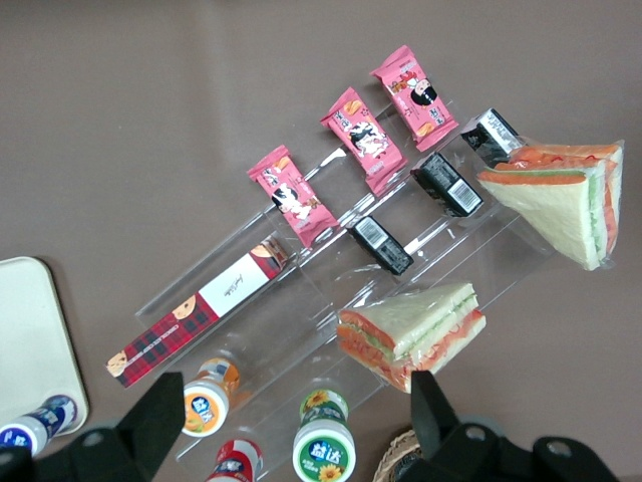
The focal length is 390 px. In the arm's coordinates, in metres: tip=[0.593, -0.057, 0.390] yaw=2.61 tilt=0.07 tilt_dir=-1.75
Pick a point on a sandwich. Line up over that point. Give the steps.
Sandwich: pixel (399, 335)
Where the gripper would land: (326, 260)
Gap right in the picture: about 0.063 m
Gap up in the picture: about -0.032 m
Picture right, in the arm's axes = (cos(yaw), sin(yaw)) = (cos(2.61), sin(2.61)) = (-0.862, 0.507)
Picture up, in the arm's axes = (-sin(yaw), cos(yaw)) = (-0.507, -0.862)
Move = gap right * picture right + gap up * picture up = 0.063 * (-0.862, 0.507) + (-0.032) * (-0.507, -0.862) = (-0.038, 0.060) m
Goal = tip + move = (0.593, -0.057) + (-0.038, 0.060) = (0.555, 0.003) m
Length of the move = sqrt((-0.038)^2 + 0.060^2) = 0.071 m
Lined up before the move (within 0.02 m)? 0.071 >= 0.02, so no
